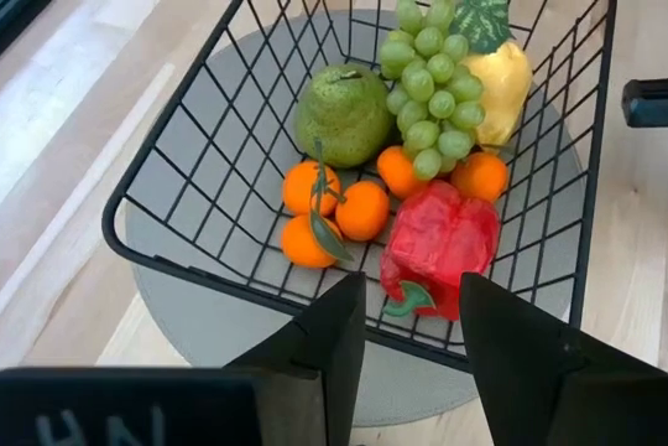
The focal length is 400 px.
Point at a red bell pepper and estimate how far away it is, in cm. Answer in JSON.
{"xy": [445, 229], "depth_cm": 25.8}
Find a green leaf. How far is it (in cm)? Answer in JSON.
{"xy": [481, 22], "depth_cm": 30.8}
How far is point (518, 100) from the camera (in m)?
0.32
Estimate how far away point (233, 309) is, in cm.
30.1
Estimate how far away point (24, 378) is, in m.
0.04
